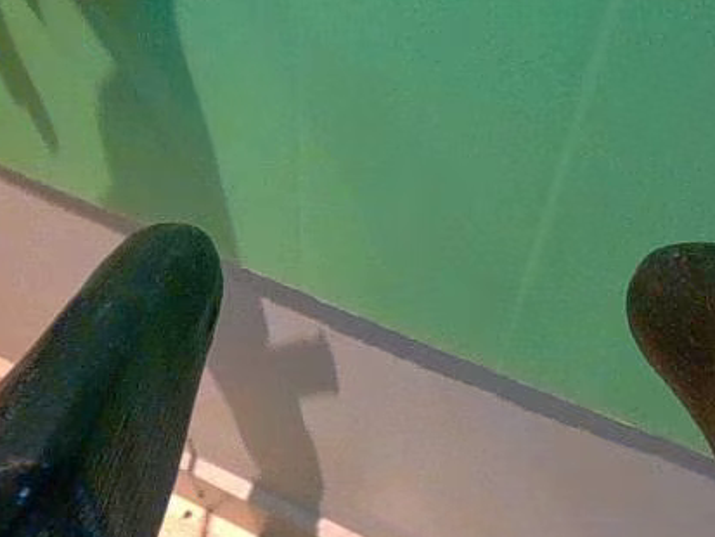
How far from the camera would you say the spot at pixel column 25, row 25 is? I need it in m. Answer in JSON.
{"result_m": 0.363}

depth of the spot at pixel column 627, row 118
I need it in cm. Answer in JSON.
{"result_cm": 23.8}

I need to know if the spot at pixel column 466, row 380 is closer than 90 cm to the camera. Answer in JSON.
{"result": true}

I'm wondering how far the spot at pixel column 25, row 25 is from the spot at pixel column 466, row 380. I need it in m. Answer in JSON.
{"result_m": 0.302}

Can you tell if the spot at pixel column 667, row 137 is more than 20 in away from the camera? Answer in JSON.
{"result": false}

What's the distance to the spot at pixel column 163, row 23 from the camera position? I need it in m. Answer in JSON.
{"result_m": 0.313}

